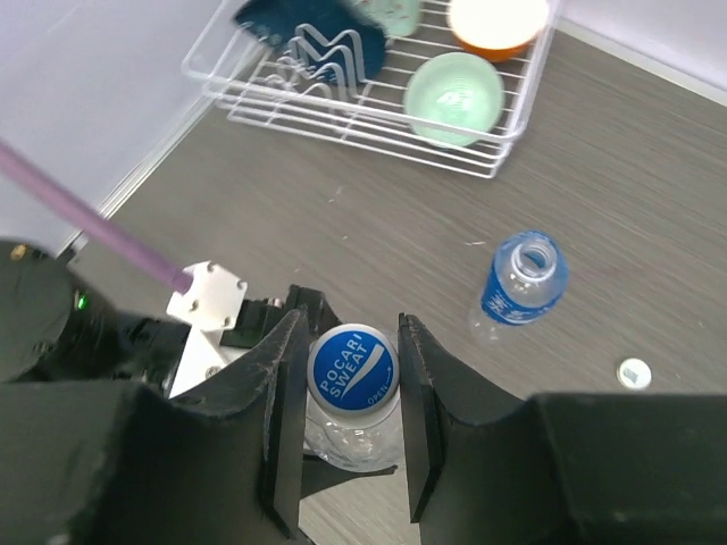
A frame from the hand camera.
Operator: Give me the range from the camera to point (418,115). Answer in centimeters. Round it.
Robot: 52
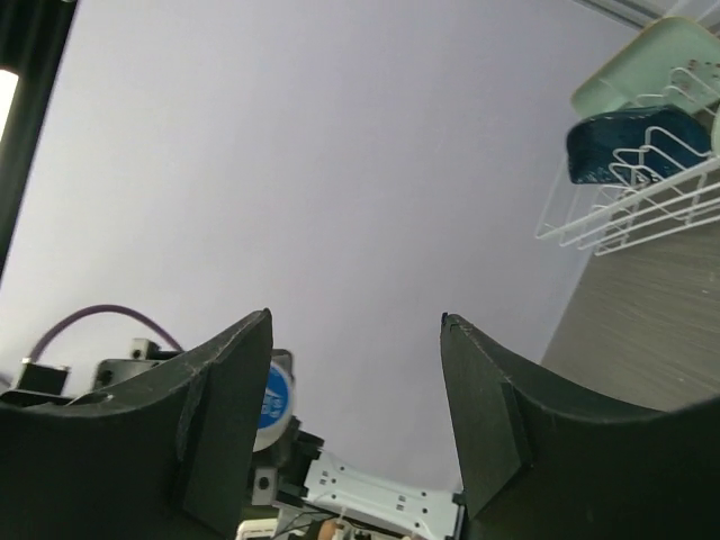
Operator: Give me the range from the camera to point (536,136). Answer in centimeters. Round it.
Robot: 76
